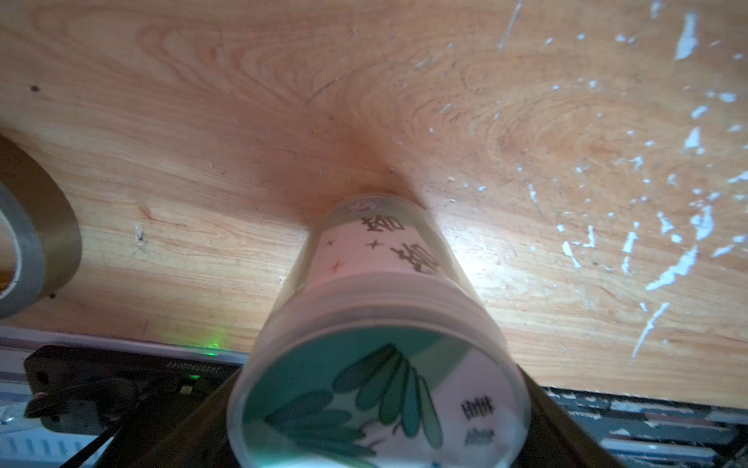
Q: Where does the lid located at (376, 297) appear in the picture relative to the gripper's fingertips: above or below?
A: Above
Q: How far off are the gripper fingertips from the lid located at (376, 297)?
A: Roughly 53 millimeters
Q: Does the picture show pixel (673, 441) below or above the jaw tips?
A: Below
